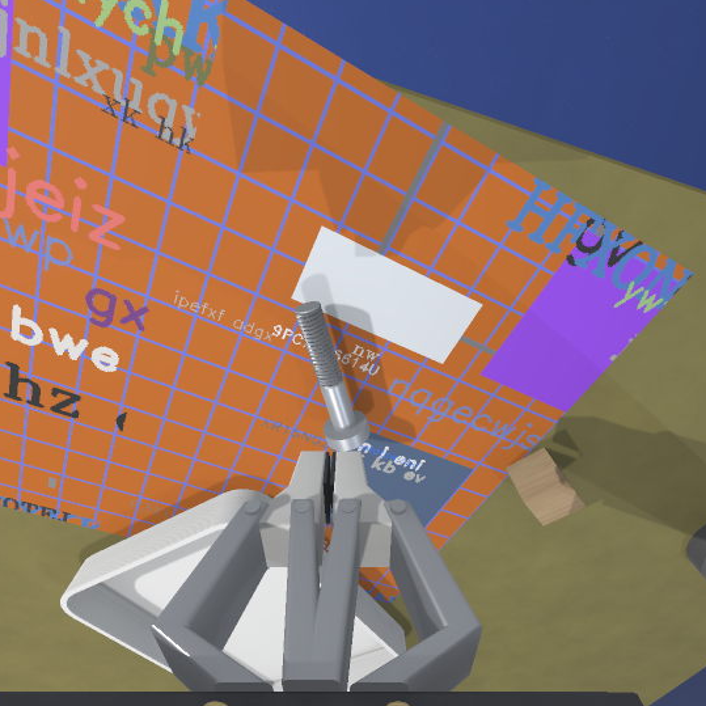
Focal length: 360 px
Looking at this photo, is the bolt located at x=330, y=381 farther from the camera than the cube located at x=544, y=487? No
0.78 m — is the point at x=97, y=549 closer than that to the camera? Yes
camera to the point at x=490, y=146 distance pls 0.183 m
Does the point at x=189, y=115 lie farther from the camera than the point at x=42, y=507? No
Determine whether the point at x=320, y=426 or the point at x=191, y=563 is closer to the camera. The point at x=320, y=426
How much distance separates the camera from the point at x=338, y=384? 0.222 m
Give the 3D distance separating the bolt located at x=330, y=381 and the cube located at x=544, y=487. 0.171 m
